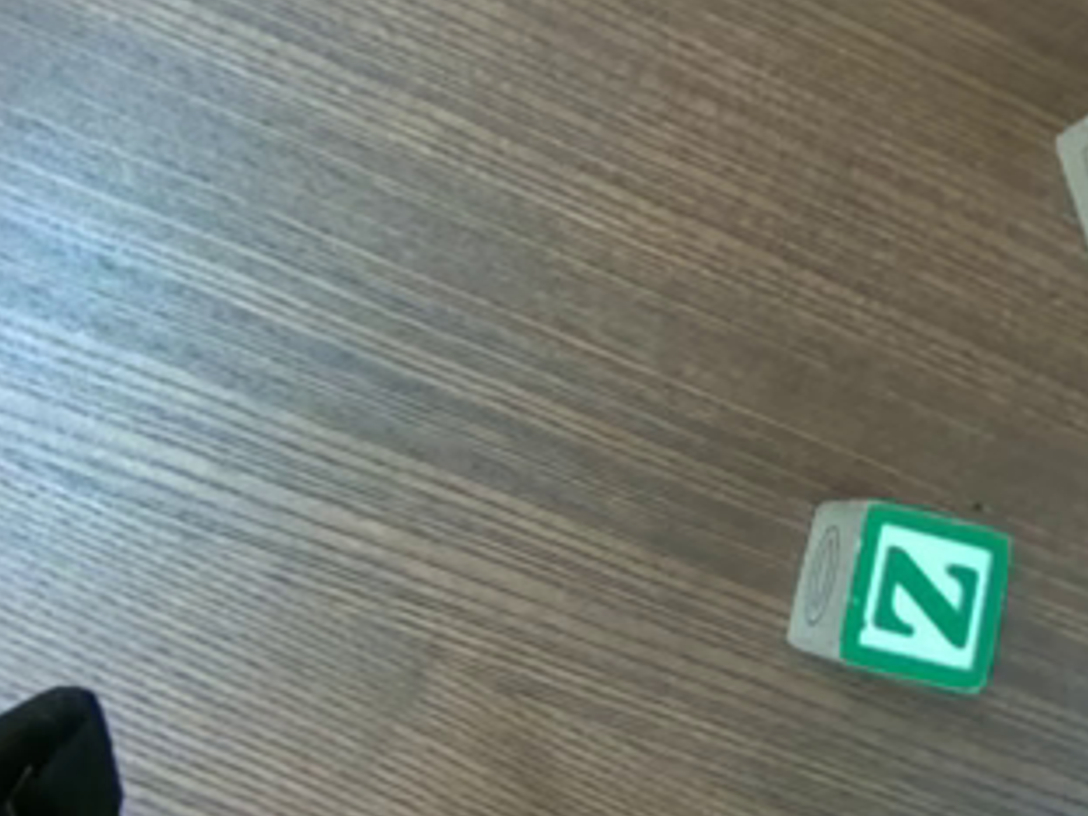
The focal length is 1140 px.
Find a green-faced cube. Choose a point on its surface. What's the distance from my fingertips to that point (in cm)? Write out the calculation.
Where the fingertips would meet: at (665, 749), depth ≈ 9.5 cm
Green-faced cube: at (900, 586), depth ≈ 20.8 cm
Forward = object depth − fingertip depth = 20.8 − 9.5 = 11.3 cm
Right of the fingertips ≈ 4.2 cm
Down from the fingertips ≈ 1.0 cm
Distance = √(forward² + right² + down²) = √(11.3² + 4.2² + 1.0²) = 12.1 cm
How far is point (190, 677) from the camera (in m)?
0.212
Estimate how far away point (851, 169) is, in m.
0.257
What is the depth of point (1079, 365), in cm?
25.9
